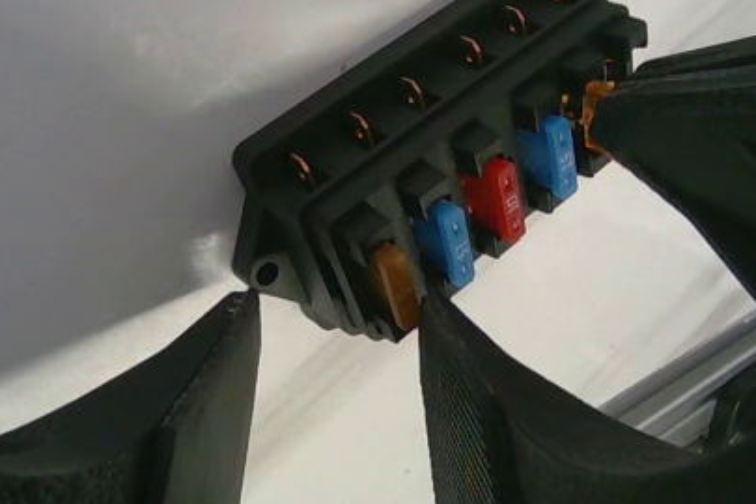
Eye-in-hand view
The fuse located at (443, 236) measures 0.010 metres across.
The range from the camera to the fuse located at (443, 236) is 0.145 metres.
